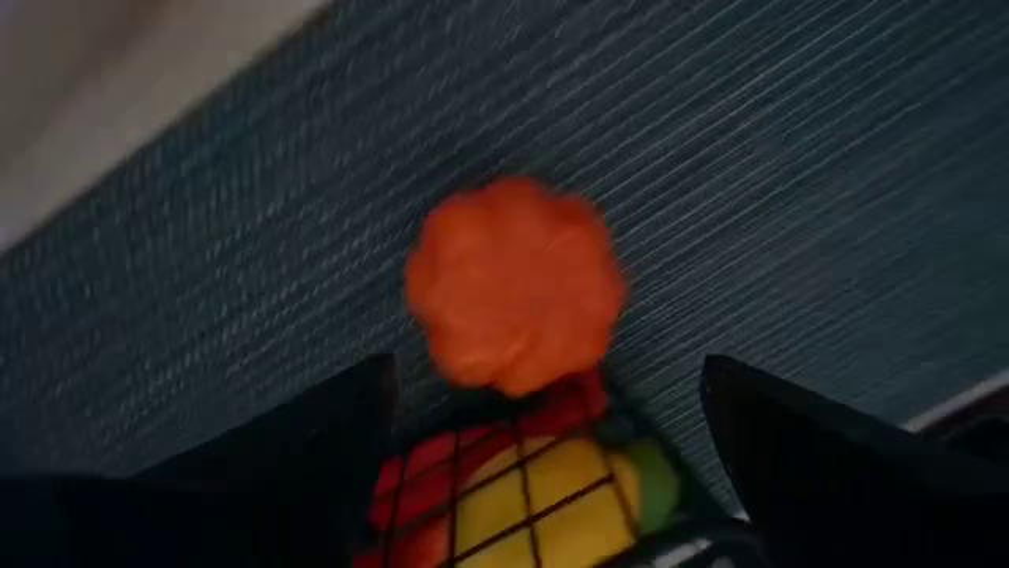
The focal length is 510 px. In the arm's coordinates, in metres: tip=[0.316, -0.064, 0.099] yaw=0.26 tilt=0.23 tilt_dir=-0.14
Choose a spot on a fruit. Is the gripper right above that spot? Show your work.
Fruit: at (513, 284)
Spot straight below the gripper: (501, 272)
Gap right in the picture ≈ 0.003 m
Gap up in the picture ≈ -0.004 m
Picture right, in the arm's axes = (cos(yaw), sin(yaw)) = (cos(0.26), sin(0.26)) = (0.966, 0.257)
Picture up, in the arm's axes = (-sin(yaw), cos(yaw)) = (-0.257, 0.966)
Move = gap right × picture right + gap up × picture up = 0.003 × (0.966, 0.257) + (-0.004) × (-0.257, 0.966) = (0.004, -0.003) m
New position = tip + move = (0.316, -0.064) + (0.004, -0.003) = (0.320, -0.067) m
Distance to move = √(0.004² + (-0.003)²) = 0.005 m
Lined up (within 0.02 m)? 0.005 < 0.02, so yes
